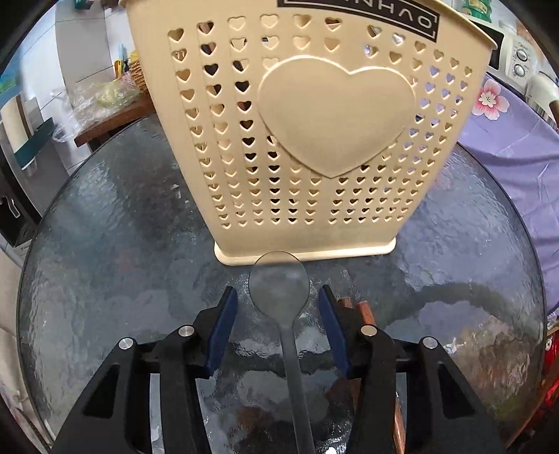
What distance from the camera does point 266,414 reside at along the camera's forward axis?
86 millimetres

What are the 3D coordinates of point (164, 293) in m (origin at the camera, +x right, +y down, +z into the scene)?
(-0.080, 0.041, 0.130)

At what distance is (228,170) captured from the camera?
0.270 feet

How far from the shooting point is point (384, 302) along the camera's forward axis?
4.91 inches

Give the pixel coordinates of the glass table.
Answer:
(104, 245)

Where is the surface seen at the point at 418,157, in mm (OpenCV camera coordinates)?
(64, -36, 79)

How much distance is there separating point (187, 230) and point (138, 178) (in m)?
0.126

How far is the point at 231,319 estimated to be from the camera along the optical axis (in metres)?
0.102

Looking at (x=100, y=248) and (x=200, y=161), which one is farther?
(x=100, y=248)

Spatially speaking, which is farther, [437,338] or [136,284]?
[136,284]

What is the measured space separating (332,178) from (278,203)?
0.028m

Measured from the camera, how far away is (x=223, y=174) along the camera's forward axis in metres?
0.083

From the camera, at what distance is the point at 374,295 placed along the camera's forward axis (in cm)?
12.8

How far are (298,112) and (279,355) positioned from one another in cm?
11.8

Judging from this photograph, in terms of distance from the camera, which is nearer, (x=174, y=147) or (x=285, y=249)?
(x=174, y=147)

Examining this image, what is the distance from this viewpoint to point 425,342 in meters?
0.062

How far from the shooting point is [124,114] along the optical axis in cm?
42.5

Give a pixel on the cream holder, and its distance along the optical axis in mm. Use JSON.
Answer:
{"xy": [307, 139], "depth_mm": 71}

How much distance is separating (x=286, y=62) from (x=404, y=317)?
5.87 inches
